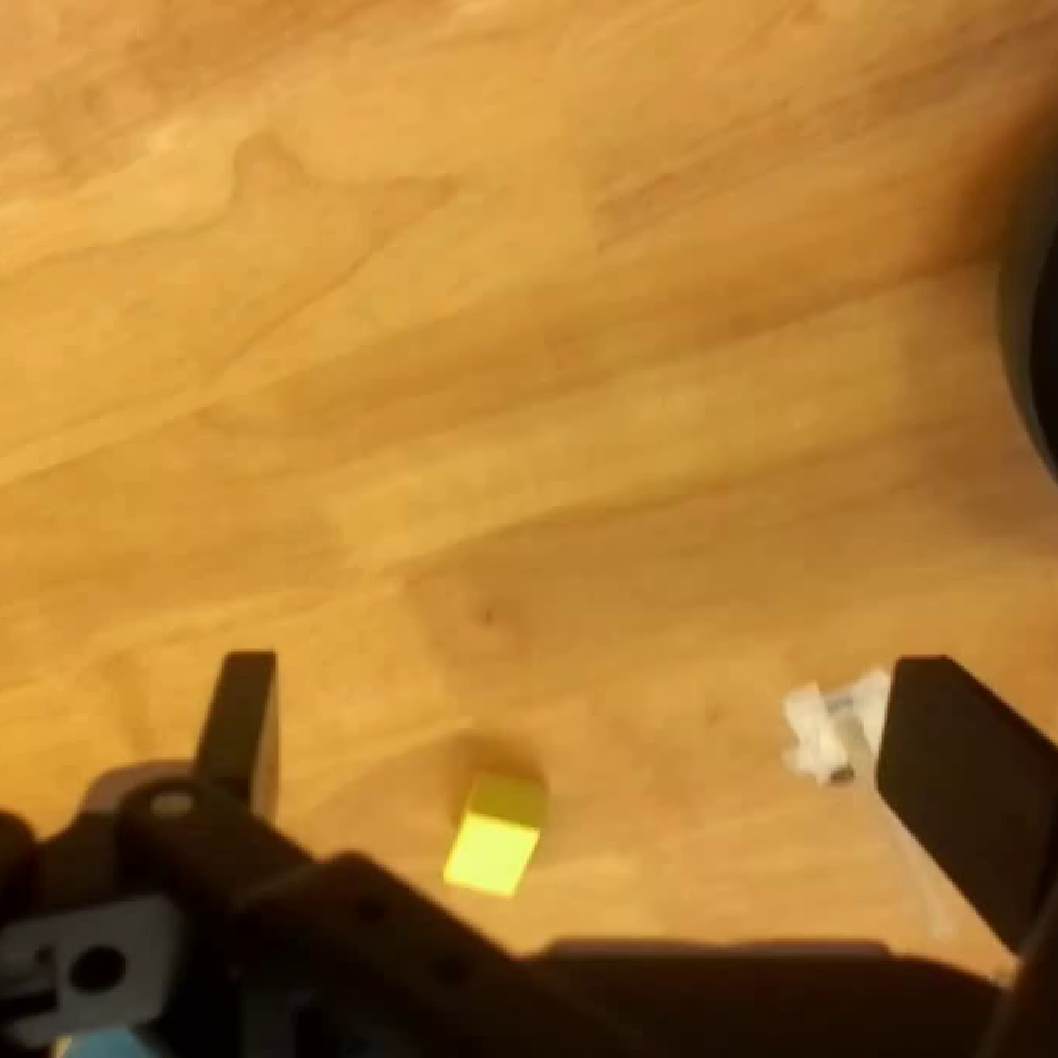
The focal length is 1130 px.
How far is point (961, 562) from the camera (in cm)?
38.2
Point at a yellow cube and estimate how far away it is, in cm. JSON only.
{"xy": [500, 830], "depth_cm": 41.8}
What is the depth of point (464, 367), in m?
0.362
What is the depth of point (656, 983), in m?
0.093
